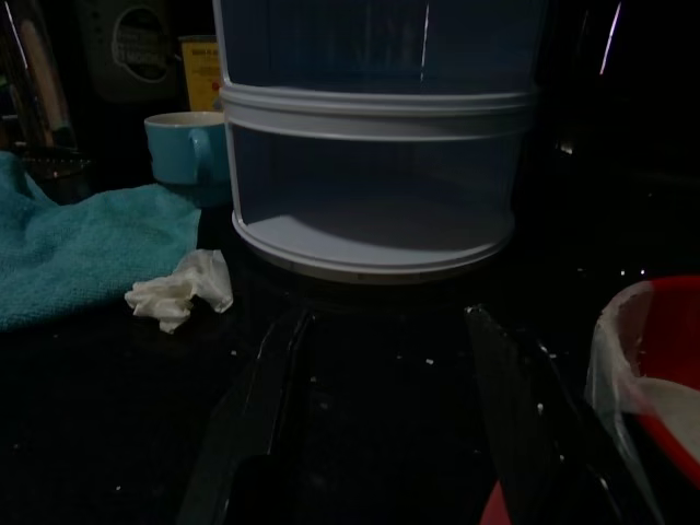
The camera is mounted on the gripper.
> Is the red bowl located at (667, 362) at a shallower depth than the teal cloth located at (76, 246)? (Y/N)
Y
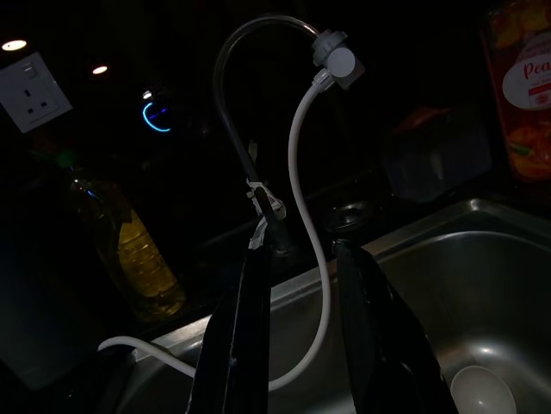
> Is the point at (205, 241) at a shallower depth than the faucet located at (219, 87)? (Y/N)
N
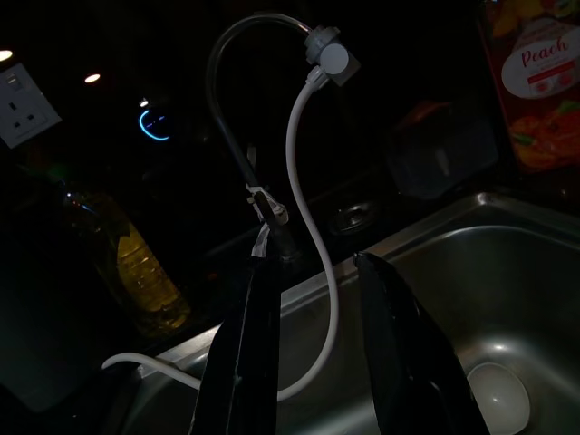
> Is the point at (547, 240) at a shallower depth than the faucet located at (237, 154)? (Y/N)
Y
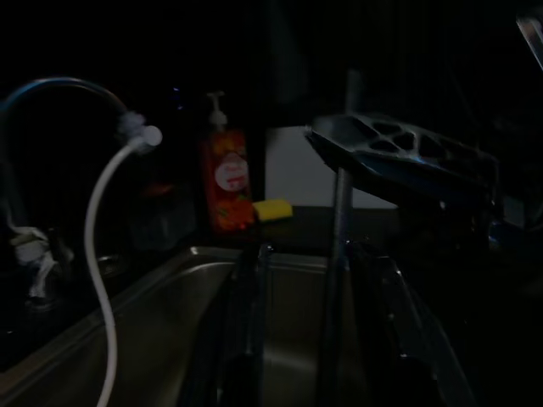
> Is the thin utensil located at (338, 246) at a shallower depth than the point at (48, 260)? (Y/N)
Y
